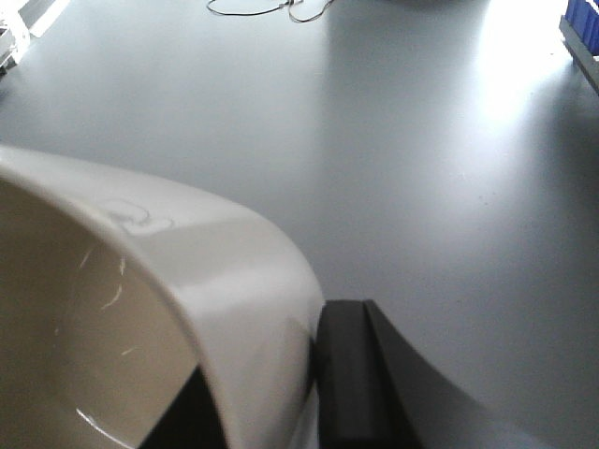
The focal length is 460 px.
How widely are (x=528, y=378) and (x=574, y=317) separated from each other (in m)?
0.218

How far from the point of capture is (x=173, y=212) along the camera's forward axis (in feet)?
0.336

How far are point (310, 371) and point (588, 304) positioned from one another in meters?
1.316

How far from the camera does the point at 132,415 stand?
16.4cm

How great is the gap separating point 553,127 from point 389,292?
93.6 centimetres

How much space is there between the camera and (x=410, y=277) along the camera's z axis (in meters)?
1.291

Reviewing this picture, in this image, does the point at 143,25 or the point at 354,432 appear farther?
the point at 143,25

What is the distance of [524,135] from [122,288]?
1758 mm

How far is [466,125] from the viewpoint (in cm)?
173.2

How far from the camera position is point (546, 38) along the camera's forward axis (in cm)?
211.0

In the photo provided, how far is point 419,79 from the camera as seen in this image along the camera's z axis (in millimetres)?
1986

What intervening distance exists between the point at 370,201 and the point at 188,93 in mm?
1072

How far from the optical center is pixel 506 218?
4.614 feet

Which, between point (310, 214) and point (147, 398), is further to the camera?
point (310, 214)

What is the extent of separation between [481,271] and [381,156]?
0.563 meters

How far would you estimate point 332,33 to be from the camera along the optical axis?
236.4 centimetres

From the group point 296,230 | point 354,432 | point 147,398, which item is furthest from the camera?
point 296,230

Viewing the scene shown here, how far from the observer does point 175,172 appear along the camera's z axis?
171.4 centimetres

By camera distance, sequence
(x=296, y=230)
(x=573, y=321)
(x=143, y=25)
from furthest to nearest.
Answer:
(x=143, y=25)
(x=296, y=230)
(x=573, y=321)

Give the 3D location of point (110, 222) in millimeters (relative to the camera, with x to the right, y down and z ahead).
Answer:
(-33, 2, 81)

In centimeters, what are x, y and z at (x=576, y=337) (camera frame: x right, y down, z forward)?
(66.9, 31.0, 112.8)

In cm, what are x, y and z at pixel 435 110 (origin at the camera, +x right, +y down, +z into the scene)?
(53.4, -38.4, 181.6)

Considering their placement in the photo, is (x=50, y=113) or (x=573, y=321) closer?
(x=573, y=321)
